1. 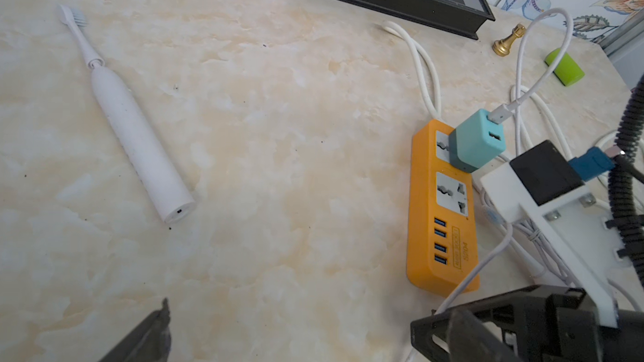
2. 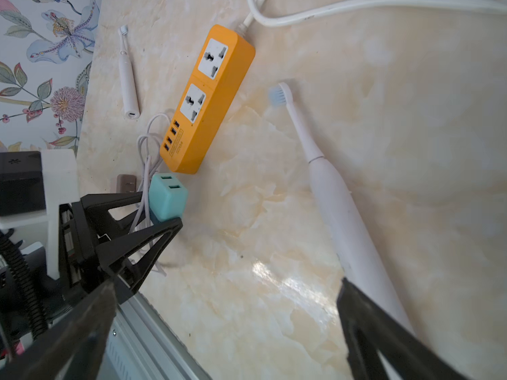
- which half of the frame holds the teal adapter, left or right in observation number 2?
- Left
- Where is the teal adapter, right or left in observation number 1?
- Right
